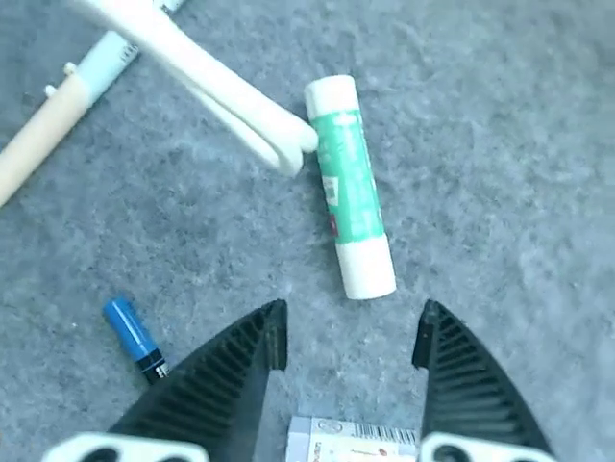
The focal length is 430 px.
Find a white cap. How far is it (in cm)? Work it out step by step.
Pixel: (366, 264)
Opposite edges: (361, 241), (373, 298)
Apparent span = √((373 - 361)² + (298 - 241)²) = 58 px
True span ≈ 2.2 cm
Distance = focal length · true span / apparent span = 430 · 2.2 / 58 = 16.3 cm
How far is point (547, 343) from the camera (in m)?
0.178
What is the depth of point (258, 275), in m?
0.178
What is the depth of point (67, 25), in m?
0.173
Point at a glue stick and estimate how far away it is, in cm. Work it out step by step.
Pixel: (332, 100)
Opposite edges: (326, 77), (373, 297)
Apparent span = √((373 - 326)² + (297 - 77)²) = 225 px
True span ≈ 8.2 cm
Distance = focal length · true span / apparent span = 430 · 8.2 / 225 = 15.7 cm
